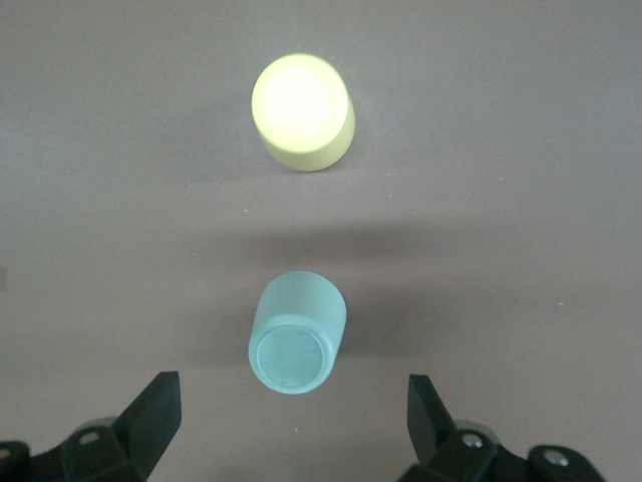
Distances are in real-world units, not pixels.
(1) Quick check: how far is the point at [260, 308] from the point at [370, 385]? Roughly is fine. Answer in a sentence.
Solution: A string stretched from the point at [260, 308] to the point at [370, 385] would measure 5 in.
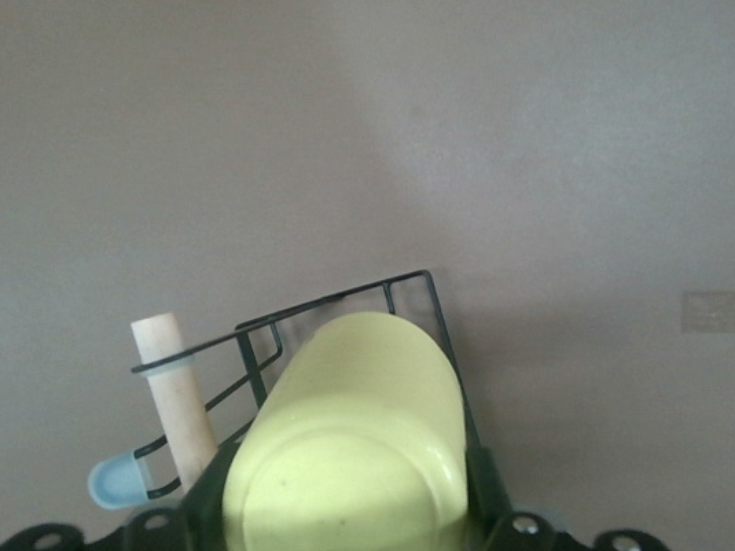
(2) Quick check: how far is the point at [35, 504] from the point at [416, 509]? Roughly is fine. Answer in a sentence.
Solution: A string stretched from the point at [35, 504] to the point at [416, 509] would measure 16 in.
